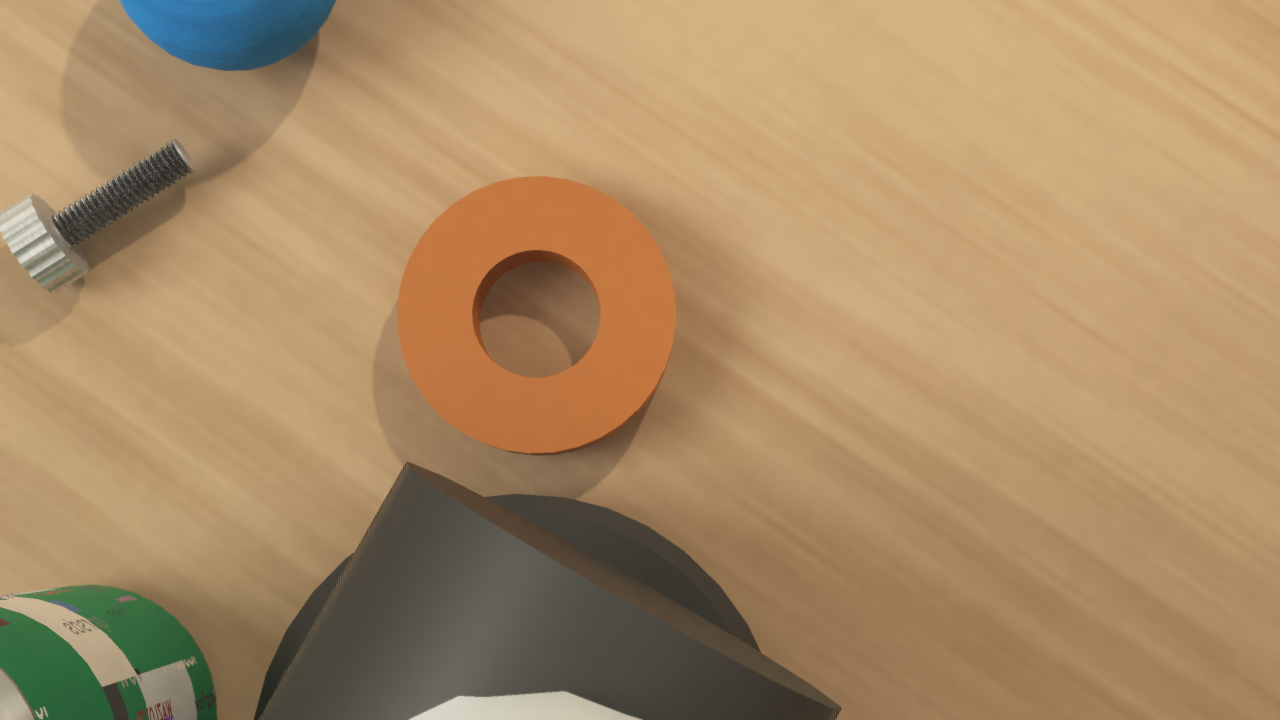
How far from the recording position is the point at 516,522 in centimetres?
31.0

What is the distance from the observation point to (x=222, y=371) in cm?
41.2

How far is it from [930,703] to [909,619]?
0.022 m

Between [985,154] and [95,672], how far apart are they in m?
0.252

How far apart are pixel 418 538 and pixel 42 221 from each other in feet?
0.569

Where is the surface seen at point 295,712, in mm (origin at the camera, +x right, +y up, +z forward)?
(-60, -62, 278)

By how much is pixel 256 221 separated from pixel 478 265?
6.5 centimetres

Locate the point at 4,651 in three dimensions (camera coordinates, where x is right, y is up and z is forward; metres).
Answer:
(-0.119, -0.055, 0.297)

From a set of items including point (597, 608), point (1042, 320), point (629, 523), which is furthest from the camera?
point (1042, 320)

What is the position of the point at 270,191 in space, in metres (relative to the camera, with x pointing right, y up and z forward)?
(-0.097, 0.044, 0.416)

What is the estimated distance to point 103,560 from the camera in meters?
0.408

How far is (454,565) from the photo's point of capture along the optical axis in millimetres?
268

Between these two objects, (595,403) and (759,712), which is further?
(595,403)

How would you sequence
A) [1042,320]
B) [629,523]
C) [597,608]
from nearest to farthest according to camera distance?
[597,608] → [629,523] → [1042,320]

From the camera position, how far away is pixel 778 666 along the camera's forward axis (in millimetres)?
323

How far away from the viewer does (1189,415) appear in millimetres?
411

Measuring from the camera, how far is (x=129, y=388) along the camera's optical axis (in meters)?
0.412

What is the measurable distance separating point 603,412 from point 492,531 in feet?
0.418

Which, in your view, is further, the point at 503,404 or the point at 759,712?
the point at 503,404

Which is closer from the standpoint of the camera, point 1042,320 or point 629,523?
point 629,523

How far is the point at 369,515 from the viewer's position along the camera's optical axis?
1.341 feet

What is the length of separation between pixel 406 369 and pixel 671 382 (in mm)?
69

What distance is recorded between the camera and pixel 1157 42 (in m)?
0.420
